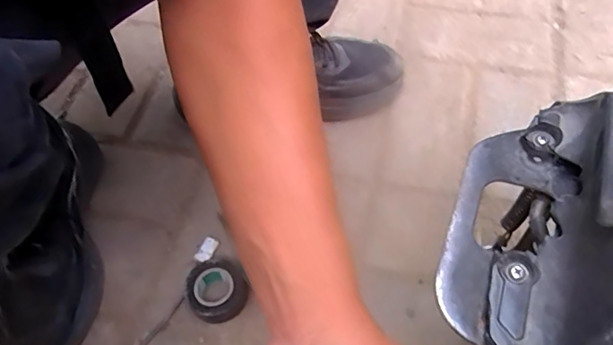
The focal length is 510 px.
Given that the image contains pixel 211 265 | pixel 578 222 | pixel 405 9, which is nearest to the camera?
pixel 578 222

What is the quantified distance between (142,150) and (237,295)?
0.24 metres

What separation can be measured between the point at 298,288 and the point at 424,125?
1.372ft

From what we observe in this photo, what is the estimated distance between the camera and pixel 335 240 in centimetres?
26.3

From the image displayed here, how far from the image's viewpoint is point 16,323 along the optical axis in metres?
0.47

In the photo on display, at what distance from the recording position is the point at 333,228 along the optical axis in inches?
10.45

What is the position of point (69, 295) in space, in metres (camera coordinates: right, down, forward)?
(-0.223, 0.115, 0.477)

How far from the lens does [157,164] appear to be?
0.61m

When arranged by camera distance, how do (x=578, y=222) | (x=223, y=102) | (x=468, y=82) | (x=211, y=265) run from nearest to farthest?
(x=578, y=222) < (x=223, y=102) < (x=211, y=265) < (x=468, y=82)

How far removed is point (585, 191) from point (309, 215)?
0.459ft

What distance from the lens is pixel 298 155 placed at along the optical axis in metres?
0.27

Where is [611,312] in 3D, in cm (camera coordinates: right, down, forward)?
(11.9, 5.5, 19.6)

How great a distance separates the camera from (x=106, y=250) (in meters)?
0.54

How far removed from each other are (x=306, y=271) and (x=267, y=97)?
9.7cm

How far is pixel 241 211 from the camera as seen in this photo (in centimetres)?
27.1

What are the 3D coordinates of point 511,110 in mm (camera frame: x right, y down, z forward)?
(248, -75, 612)

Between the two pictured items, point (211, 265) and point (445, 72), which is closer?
point (211, 265)

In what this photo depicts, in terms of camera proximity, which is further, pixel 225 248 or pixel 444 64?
pixel 444 64

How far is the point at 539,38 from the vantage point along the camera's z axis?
26.48 inches

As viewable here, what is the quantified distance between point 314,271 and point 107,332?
0.33 metres

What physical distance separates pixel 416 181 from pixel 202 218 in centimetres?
24.5

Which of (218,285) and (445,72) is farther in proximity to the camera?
(445,72)

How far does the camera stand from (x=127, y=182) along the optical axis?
0.59m
